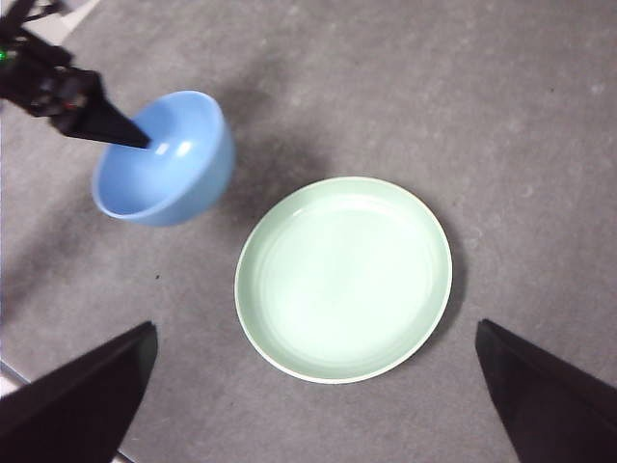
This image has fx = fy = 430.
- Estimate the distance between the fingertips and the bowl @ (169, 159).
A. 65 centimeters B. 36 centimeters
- B.
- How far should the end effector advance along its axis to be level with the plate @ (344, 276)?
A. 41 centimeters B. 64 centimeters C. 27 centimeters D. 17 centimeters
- C.
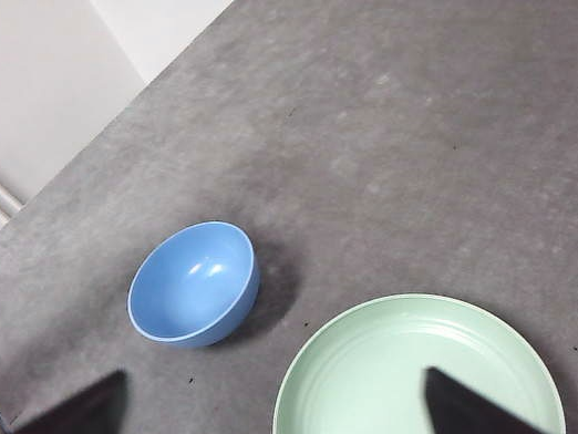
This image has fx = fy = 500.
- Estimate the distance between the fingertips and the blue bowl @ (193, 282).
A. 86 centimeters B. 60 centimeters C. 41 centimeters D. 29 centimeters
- C.
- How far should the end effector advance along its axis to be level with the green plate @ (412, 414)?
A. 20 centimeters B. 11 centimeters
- A.
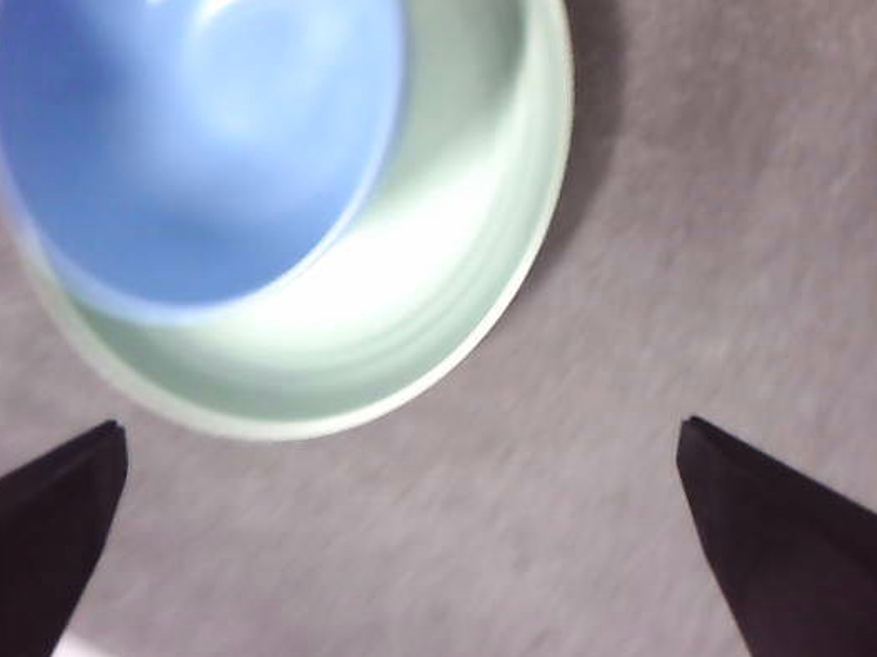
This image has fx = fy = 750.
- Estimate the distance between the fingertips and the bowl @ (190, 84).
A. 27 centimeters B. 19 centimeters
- B.
